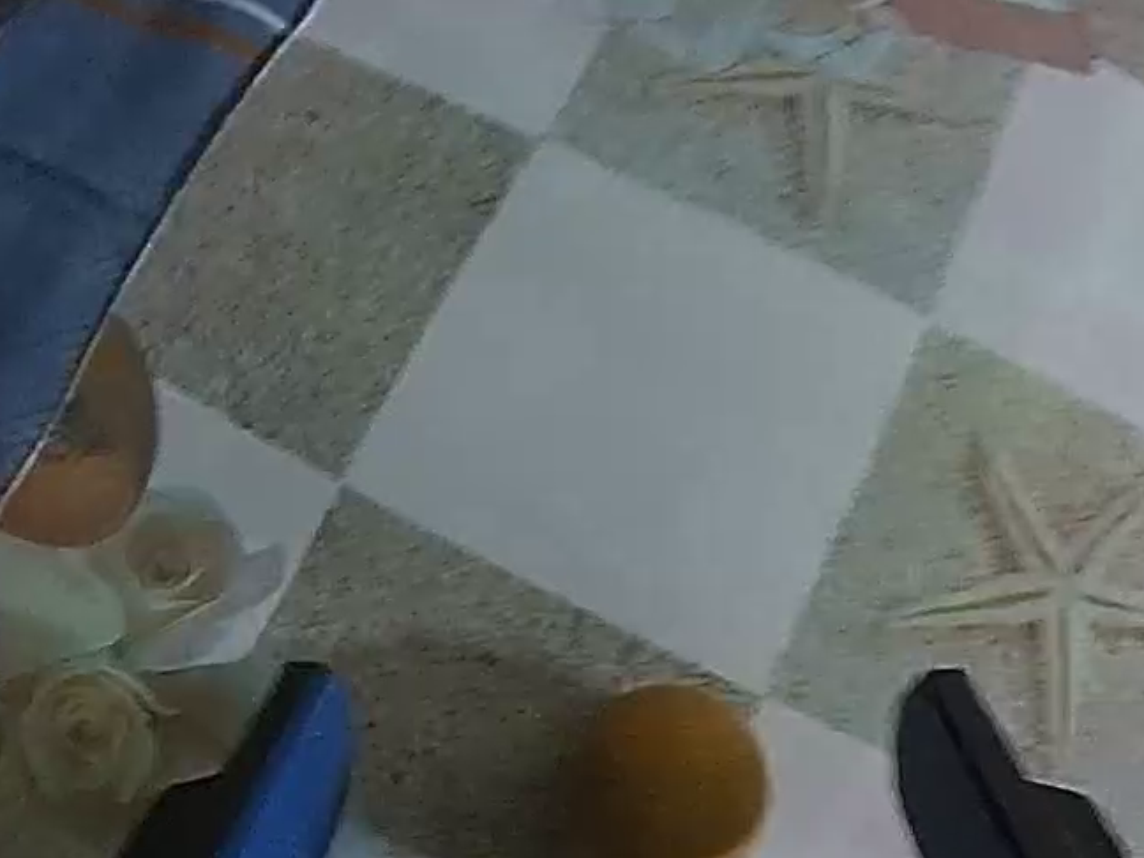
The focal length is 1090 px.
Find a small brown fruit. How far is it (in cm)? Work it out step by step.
Pixel: (662, 791)
Opposite edges: (567, 791), (770, 791)
Apparent size = 770 - 567 = 203 px
True size ~ 2.5 cm
Depth = focal length * true size / apparent size = 1090 * 2.5 / 203 = 13.4 cm
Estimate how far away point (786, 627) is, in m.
0.147
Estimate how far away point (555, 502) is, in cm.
15.2
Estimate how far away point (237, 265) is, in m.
0.162
